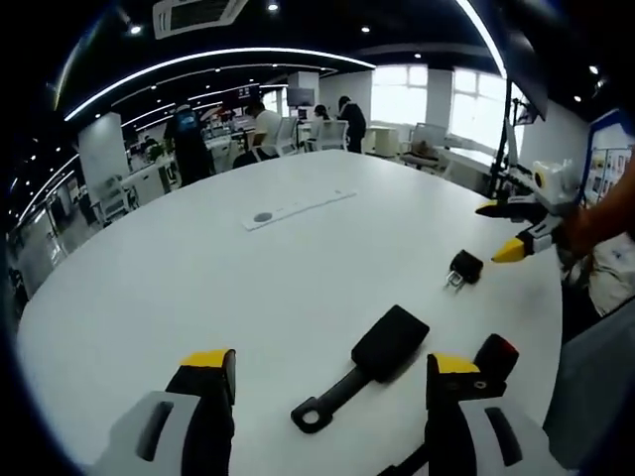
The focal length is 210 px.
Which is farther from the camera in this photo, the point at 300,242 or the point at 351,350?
the point at 300,242

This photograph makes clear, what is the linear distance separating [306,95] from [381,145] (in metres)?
2.012

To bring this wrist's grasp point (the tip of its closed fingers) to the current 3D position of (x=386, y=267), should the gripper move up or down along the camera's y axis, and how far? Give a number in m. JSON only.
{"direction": "up", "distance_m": 0.040}

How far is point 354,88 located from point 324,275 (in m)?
6.223

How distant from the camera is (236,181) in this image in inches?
25.44

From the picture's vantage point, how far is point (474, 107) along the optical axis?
258.9cm

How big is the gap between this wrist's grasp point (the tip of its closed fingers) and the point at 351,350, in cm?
8.0

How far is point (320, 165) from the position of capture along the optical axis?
78.9cm

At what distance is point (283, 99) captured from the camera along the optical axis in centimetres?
481.9

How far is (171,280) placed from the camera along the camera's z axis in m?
0.271

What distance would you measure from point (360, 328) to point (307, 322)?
0.061 m

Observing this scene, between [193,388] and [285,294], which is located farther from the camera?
[285,294]

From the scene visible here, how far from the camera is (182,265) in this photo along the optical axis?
300 millimetres

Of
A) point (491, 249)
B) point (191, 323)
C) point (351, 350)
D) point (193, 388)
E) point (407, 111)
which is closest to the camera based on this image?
point (193, 388)

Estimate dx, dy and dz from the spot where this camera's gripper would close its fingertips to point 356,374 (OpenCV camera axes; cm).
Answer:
(2.5, 5.4, 5.8)

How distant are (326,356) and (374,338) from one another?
0.052m

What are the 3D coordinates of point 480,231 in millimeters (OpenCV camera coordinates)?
(368, -56, 402)

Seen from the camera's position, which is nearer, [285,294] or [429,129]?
[285,294]

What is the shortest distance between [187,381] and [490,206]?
41.0cm

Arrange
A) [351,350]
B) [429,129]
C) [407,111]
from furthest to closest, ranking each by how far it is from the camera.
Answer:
1. [407,111]
2. [429,129]
3. [351,350]

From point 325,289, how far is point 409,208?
0.324 meters

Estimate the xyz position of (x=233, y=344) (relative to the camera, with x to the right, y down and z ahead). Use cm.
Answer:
(-10.2, 9.9, 19.9)

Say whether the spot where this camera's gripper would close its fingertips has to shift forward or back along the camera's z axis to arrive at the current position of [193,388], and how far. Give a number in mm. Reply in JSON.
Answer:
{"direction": "back", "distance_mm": 55}

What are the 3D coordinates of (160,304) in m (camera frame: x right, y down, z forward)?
(-0.244, 0.074, 0.229)

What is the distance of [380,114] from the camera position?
4377 mm

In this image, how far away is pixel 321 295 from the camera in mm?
262

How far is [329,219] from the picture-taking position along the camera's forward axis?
0.417 metres
